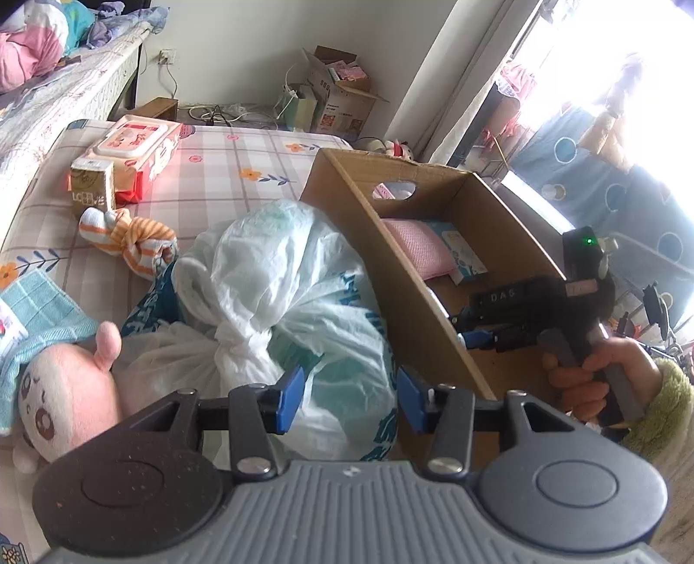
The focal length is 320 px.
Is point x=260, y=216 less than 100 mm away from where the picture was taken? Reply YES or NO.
NO
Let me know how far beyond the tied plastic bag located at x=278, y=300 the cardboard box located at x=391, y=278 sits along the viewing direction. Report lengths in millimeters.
Taking the tied plastic bag located at x=278, y=300 as the reference, the cardboard box located at x=391, y=278 is farther away by 65 mm.
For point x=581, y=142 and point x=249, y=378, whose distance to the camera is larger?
Of the pair point x=581, y=142 and point x=249, y=378, the one farther out is point x=581, y=142.
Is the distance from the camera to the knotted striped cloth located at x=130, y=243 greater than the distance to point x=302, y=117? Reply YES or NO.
NO
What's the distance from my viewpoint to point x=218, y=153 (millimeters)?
From where the picture was taken, point x=218, y=153 is about 466 mm away.
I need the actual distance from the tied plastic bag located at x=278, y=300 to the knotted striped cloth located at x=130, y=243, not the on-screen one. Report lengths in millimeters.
The distance from the tied plastic bag located at x=278, y=300 to the knotted striped cloth located at x=130, y=243 is 190 mm.
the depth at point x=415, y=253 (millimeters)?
From the lens, point x=415, y=253 is about 431 mm away.
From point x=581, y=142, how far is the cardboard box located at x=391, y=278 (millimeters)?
Taking depth into account, point x=581, y=142 and the cardboard box located at x=391, y=278 are 1930 mm apart.
